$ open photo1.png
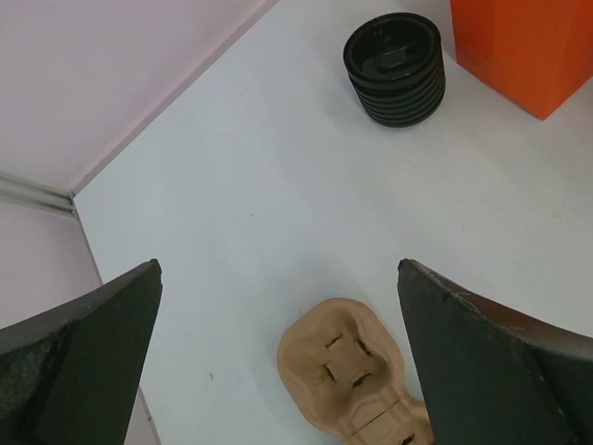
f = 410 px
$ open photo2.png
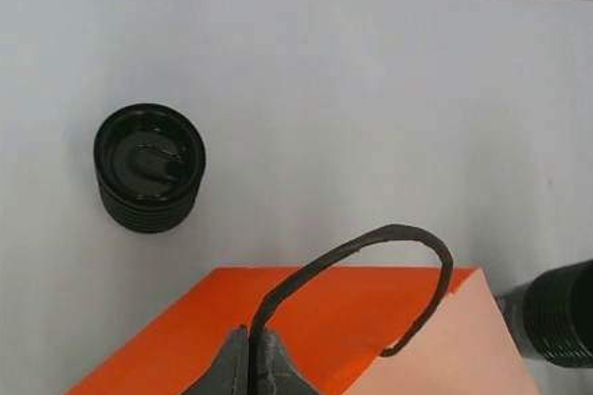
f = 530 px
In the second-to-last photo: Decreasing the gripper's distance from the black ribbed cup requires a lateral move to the right.
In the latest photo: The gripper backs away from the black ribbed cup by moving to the left.
